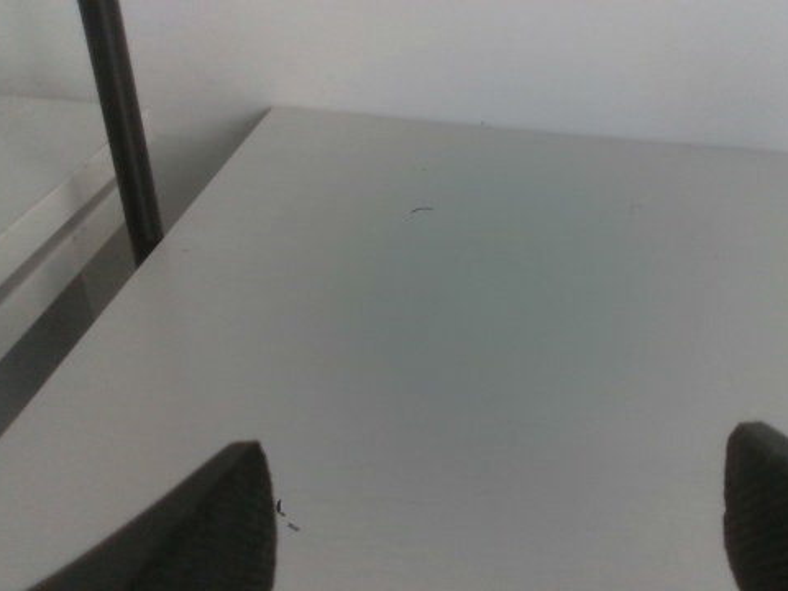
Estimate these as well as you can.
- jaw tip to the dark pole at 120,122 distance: 36 cm
